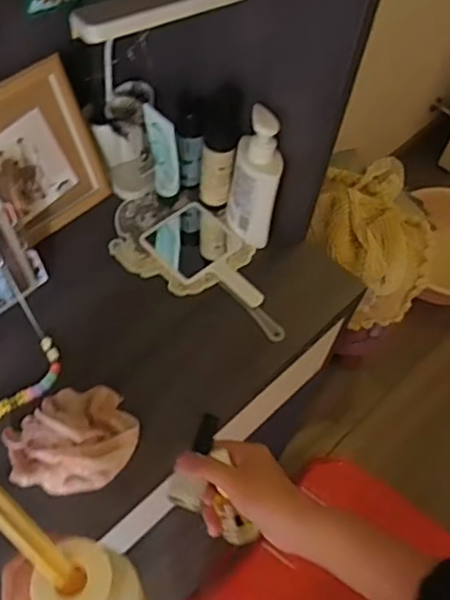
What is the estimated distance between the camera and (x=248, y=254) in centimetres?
70.7

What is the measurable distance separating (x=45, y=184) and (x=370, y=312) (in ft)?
2.34

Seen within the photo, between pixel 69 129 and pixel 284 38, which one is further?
pixel 69 129

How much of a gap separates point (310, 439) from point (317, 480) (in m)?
0.61

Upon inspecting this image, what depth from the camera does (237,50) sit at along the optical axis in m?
0.59

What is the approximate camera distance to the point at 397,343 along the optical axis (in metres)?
1.57

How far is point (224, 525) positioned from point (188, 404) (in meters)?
0.26

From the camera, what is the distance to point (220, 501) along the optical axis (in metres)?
0.50

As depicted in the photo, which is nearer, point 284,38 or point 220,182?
point 284,38

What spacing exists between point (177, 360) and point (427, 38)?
1322mm

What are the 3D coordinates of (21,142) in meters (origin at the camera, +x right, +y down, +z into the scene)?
(-0.218, -0.169, 0.637)

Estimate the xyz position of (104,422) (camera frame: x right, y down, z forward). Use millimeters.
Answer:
(-116, 117, 575)

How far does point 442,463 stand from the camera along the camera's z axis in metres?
1.58

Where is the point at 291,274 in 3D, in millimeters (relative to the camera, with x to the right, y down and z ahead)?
(77, -30, 729)

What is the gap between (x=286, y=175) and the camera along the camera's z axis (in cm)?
64.7

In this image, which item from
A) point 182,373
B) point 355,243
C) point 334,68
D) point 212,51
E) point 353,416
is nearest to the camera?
point 334,68

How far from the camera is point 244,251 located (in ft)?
2.32

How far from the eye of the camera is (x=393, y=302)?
1.19m

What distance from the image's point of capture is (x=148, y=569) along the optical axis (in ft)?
3.89

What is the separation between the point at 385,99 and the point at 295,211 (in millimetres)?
1313

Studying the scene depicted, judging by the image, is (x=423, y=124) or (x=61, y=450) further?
(x=423, y=124)

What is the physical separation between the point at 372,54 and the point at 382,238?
0.88 metres

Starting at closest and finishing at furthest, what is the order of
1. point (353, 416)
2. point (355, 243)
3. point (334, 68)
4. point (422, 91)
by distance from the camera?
point (334, 68), point (355, 243), point (353, 416), point (422, 91)
